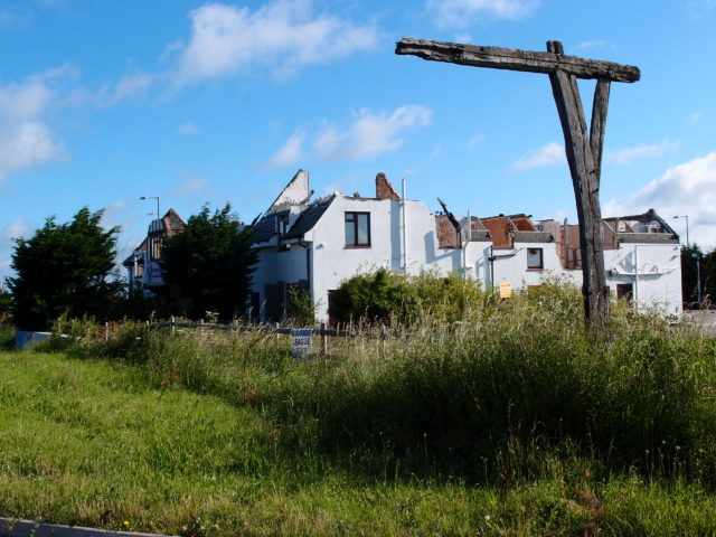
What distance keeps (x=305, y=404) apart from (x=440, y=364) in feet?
7.14

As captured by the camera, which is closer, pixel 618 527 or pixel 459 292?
pixel 618 527

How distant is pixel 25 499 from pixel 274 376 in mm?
5380

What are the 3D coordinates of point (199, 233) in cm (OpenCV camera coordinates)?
(-685, -153, 2941)

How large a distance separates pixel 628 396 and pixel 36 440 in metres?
6.48

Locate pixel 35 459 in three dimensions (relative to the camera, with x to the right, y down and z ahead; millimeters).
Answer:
(-3409, 2014, 7176)

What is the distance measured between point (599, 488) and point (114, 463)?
470 cm

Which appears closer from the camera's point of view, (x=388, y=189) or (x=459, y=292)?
(x=459, y=292)

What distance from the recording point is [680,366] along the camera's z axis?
594 centimetres

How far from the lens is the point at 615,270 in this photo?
4394 cm

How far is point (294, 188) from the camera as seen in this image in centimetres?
3988

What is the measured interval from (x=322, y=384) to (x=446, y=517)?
4.12 metres

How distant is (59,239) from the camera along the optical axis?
2484cm

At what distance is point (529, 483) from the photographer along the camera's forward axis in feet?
17.9

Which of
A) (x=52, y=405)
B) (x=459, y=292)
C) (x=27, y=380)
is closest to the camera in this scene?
(x=52, y=405)

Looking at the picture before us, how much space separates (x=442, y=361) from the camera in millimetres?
7359

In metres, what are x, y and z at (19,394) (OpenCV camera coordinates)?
(-5.42, 2.02, 10.89)

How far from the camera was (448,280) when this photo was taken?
29750 mm

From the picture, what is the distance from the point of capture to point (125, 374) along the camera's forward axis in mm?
12422

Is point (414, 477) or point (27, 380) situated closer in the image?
point (414, 477)

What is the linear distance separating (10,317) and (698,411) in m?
26.4

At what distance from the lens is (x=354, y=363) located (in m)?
9.15

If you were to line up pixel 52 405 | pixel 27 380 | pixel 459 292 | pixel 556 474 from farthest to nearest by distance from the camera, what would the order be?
1. pixel 459 292
2. pixel 27 380
3. pixel 52 405
4. pixel 556 474
